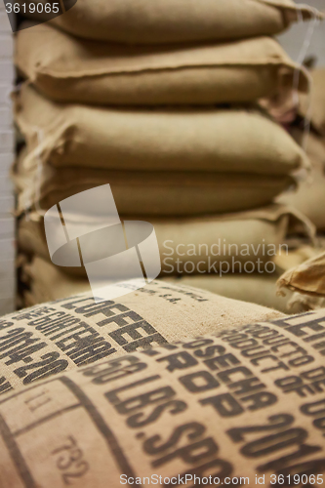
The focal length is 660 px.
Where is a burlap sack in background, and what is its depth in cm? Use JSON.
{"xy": [196, 240], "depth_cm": 166.5}
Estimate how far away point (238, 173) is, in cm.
167.8
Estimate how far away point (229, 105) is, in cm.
169.0
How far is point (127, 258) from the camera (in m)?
1.61
